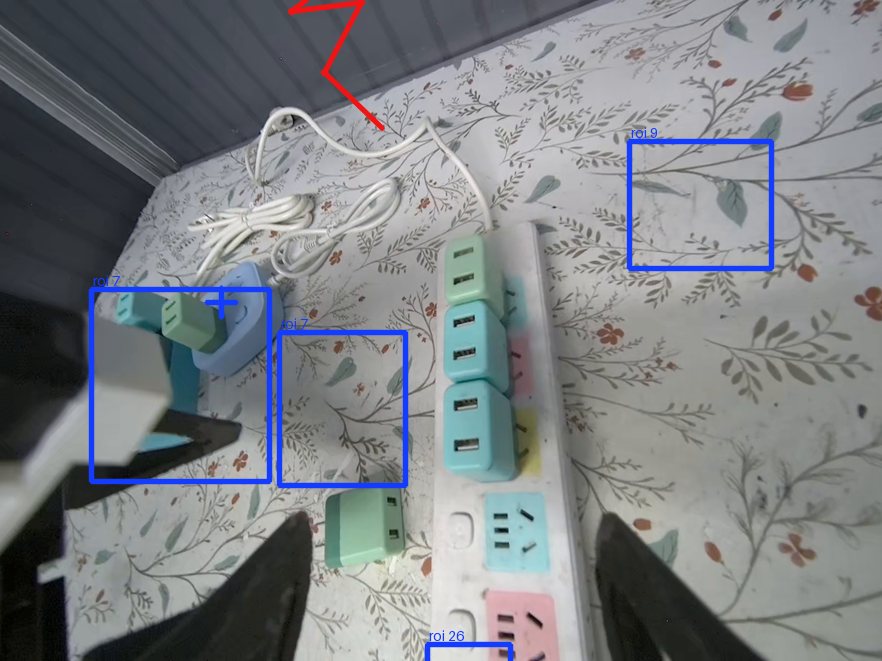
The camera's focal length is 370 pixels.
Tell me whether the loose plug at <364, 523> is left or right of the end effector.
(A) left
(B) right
(A) left

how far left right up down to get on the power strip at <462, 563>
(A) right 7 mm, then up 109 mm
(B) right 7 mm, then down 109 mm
(B) right 7 mm, then down 109 mm

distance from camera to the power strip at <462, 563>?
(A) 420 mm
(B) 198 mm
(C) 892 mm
(B) 198 mm

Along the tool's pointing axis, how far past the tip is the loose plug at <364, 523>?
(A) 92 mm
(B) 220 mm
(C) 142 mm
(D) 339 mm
(A) 92 mm

